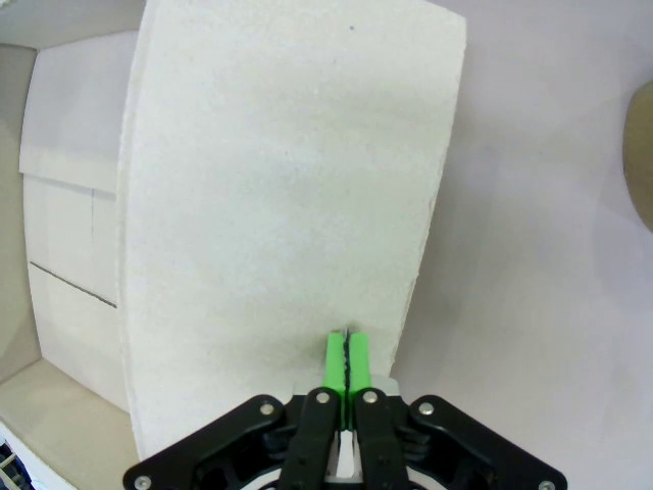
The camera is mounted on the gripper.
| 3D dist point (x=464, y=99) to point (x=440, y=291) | 11.2 cm |
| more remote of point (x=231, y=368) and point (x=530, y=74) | Point (x=530, y=74) |
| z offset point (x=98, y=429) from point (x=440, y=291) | 6.3 cm |
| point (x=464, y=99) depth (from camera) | 17.9 cm |
